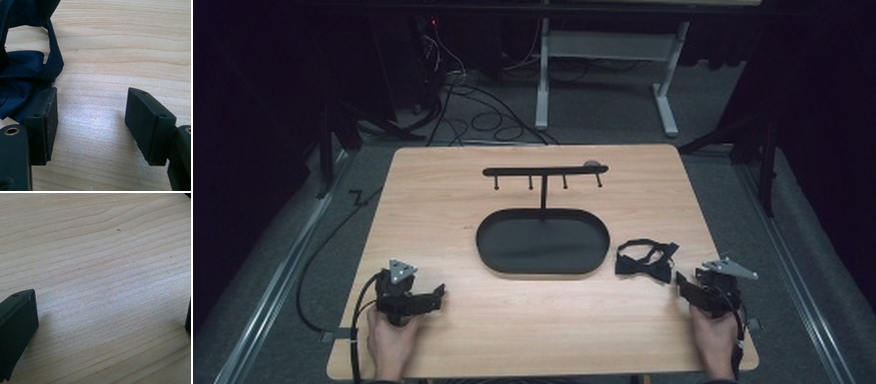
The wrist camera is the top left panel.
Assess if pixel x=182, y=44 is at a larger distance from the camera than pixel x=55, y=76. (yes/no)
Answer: yes
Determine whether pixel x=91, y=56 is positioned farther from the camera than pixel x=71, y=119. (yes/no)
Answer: yes
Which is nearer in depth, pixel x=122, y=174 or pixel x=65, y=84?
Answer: pixel x=122, y=174
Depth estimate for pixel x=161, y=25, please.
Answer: ~6.5 in
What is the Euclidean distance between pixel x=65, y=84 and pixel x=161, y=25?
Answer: ~4.2 in
